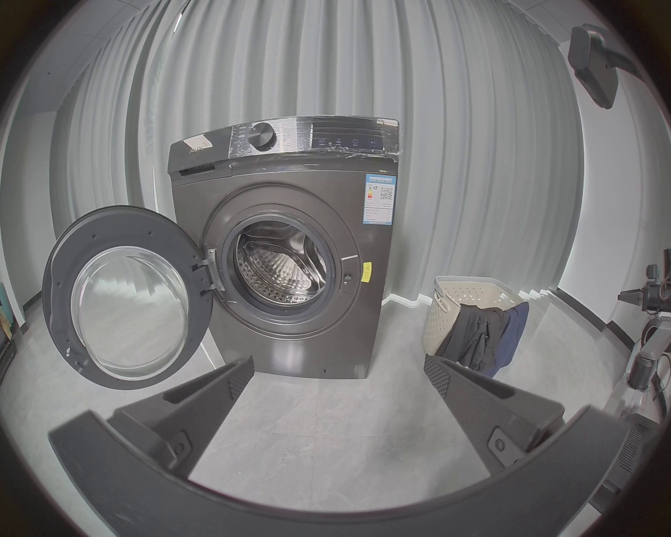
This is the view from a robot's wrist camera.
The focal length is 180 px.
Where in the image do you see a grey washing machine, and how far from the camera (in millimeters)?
(x=293, y=238), 719 millimetres
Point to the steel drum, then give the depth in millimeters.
(x=280, y=263), 764 millimetres
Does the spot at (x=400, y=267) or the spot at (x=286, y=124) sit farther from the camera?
The spot at (x=400, y=267)
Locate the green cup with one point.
I can't answer that: there isn't a green cup in the photo.
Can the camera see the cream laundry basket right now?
Yes
